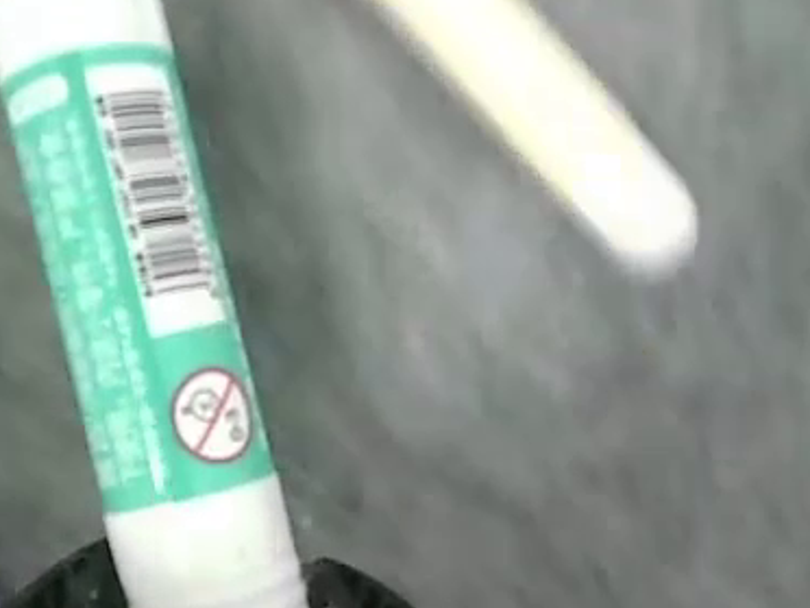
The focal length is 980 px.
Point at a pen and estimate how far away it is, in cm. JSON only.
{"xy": [499, 83], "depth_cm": 12.3}
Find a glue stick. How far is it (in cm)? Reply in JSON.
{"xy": [133, 271], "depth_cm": 10.8}
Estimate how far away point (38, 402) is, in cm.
12.9
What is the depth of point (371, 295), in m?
0.13
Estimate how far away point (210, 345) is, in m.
0.11
